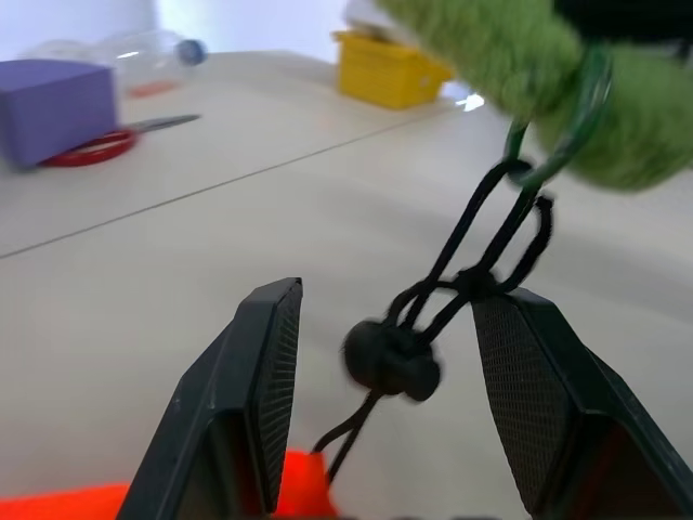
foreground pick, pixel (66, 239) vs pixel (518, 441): Pixel (518, 441)
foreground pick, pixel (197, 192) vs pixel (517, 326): Pixel (517, 326)
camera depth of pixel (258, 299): 8.2 cm
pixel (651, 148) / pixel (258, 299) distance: 7.1 cm
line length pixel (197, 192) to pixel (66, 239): 9.7 cm
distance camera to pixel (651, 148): 6.6 cm
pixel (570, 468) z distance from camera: 6.3 cm
